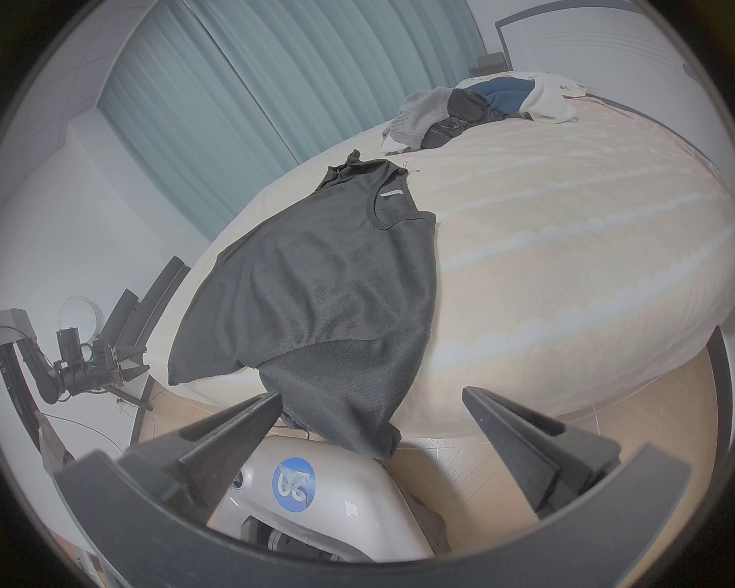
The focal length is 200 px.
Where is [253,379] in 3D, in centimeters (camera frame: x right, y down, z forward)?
(-13.4, 10.1, 20.4)

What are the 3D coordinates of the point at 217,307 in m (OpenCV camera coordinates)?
(-0.286, 0.026, 0.324)

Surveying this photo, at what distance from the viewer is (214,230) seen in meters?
2.01

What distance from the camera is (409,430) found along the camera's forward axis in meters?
0.16

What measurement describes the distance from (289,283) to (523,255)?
25.9cm

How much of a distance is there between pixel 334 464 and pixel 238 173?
2.18 meters

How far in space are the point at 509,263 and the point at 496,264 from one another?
11mm

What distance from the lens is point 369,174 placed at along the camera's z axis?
373mm

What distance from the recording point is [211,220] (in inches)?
74.29

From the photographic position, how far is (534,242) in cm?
13.3

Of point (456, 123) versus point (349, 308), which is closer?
point (349, 308)

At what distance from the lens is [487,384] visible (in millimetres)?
111

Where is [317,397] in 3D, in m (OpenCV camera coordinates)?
(-0.034, 0.070, 0.123)

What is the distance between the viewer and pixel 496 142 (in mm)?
270

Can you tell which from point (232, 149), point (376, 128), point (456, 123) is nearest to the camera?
point (456, 123)

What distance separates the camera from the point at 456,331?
13.0cm

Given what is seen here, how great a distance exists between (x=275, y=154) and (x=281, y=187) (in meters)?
0.91

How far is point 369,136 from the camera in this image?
77.5 cm

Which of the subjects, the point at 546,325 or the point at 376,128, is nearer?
the point at 546,325

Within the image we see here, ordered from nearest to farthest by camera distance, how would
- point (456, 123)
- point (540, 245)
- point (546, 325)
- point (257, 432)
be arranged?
1. point (257, 432)
2. point (546, 325)
3. point (540, 245)
4. point (456, 123)

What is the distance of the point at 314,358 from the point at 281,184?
1.09 metres

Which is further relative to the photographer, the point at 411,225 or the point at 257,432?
the point at 411,225

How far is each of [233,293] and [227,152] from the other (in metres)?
1.88
